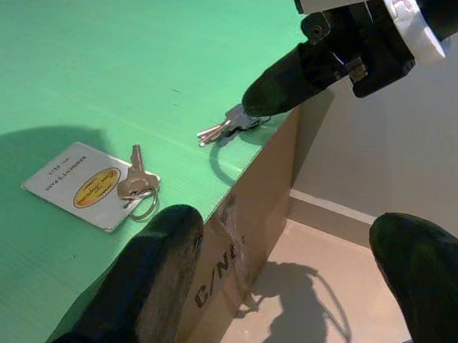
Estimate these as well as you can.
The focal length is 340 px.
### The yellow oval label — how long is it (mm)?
36

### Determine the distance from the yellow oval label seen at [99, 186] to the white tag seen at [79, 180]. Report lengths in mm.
16

